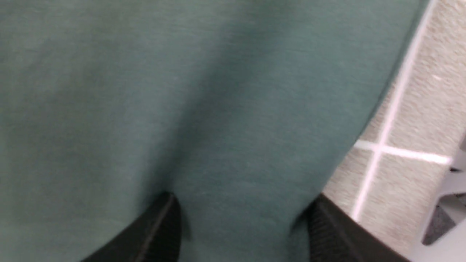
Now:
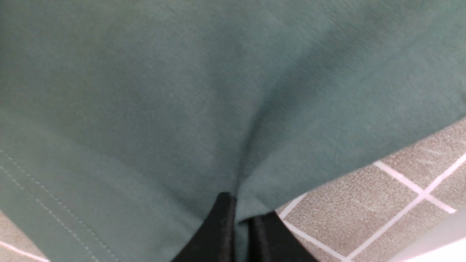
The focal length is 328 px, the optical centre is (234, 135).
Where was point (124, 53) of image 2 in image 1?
out of view
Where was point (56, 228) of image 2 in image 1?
out of view
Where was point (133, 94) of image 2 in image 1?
out of view
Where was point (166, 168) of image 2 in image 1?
out of view
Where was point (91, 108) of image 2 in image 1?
out of view
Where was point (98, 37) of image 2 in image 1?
out of view
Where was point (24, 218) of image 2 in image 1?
out of view
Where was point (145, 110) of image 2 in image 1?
out of view
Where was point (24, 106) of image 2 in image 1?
out of view
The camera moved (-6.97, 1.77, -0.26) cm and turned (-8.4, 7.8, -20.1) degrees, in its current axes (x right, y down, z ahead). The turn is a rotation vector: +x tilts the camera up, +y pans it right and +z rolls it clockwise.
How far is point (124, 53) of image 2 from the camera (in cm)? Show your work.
Match in image 1: out of view, so can't triangulate
Estimated depth ≈ 11.1 cm
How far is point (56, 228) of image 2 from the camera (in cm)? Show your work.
Match in image 1: out of view, so can't triangulate
Estimated depth ≈ 14.8 cm
